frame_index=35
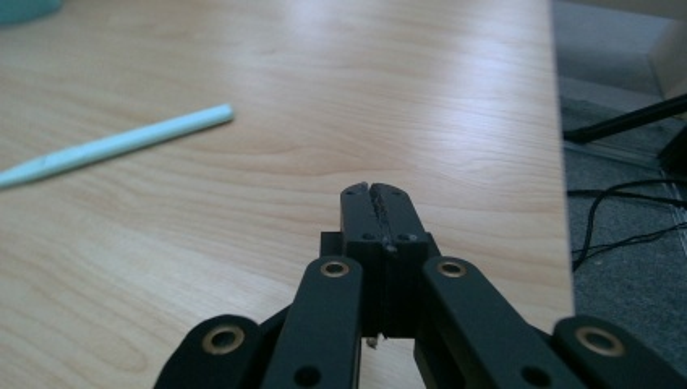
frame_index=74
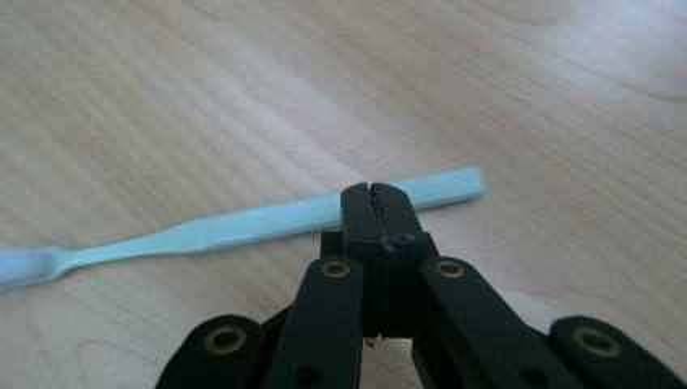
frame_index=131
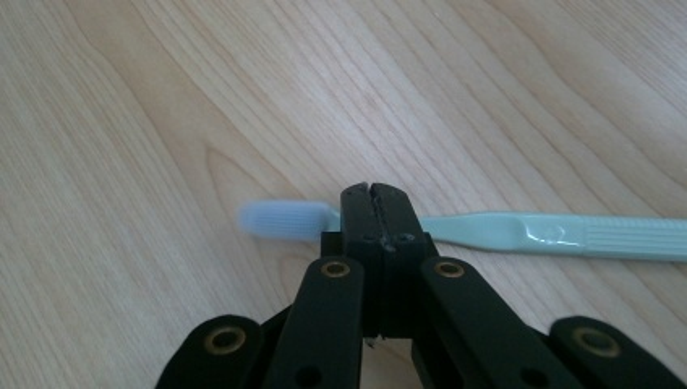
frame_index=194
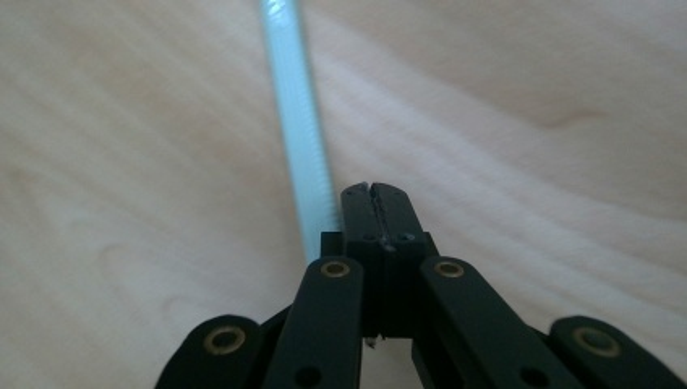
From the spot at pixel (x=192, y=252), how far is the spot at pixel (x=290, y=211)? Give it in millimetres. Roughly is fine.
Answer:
Roughly 36 mm.
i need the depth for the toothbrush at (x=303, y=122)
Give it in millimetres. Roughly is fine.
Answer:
Estimated at 114 mm.
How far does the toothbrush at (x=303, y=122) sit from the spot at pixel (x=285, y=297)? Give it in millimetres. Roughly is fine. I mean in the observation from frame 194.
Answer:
It's about 56 mm.
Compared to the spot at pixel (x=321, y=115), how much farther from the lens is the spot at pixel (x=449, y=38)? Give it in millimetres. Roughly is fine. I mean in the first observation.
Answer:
The gap is 80 mm.
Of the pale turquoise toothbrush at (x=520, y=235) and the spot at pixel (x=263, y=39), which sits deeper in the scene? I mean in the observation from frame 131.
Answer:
The spot at pixel (x=263, y=39) is the more distant one.
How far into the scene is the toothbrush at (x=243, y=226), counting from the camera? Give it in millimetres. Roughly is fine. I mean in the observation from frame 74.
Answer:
Somewhere near 127 mm.
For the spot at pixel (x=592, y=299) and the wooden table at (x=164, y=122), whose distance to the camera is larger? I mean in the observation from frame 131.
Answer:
the wooden table at (x=164, y=122)
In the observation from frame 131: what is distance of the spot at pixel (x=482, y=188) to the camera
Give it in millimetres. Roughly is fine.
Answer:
About 113 mm.
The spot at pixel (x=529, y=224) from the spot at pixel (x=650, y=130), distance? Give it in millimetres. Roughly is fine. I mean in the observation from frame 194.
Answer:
I'd say 46 mm.
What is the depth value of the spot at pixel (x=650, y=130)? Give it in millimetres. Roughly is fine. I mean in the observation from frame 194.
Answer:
That's 104 mm.
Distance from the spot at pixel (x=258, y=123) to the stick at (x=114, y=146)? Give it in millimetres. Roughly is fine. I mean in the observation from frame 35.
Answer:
Best guess: 81 mm.
